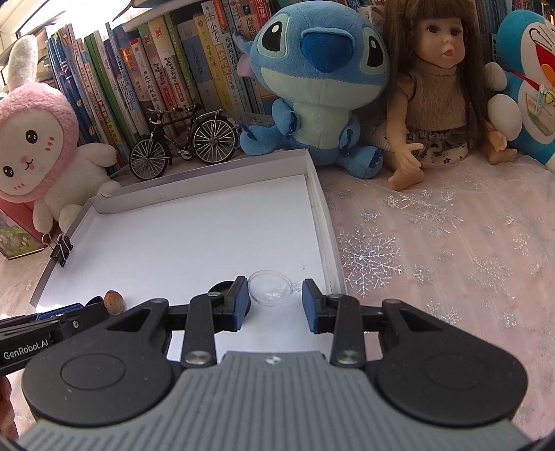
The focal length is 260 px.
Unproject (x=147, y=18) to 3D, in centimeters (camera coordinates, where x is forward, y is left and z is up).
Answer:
(24.5, 17.7, 28.2)

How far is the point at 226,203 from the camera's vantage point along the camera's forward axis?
267 mm

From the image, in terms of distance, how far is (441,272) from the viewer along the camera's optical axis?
0.17 meters

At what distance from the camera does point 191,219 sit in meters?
0.26

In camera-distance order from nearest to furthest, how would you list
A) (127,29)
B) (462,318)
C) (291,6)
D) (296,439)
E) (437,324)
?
(296,439) < (437,324) < (462,318) < (291,6) < (127,29)

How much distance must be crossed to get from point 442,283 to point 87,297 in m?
0.32

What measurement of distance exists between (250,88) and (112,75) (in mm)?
222

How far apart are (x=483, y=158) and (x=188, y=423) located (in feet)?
1.21

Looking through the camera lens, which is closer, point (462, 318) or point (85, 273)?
point (462, 318)

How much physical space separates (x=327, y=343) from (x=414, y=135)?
0.24 m

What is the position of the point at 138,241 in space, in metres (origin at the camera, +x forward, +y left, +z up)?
(0.253, 0.147, -0.023)

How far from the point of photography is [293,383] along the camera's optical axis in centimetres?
4.8

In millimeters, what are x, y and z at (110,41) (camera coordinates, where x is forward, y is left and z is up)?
(255, 244, 267)

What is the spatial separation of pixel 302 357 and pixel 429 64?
0.29 meters

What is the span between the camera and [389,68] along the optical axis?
8.42 inches

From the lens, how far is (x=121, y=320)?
0.07m

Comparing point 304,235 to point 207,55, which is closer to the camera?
point 304,235

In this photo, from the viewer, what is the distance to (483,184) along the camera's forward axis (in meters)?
0.21

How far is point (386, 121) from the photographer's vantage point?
25.7 centimetres

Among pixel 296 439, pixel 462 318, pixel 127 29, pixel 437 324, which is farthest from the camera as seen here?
pixel 127 29

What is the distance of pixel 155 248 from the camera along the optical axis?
24.0 centimetres

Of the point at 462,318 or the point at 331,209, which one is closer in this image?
the point at 462,318

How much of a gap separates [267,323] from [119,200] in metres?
0.26
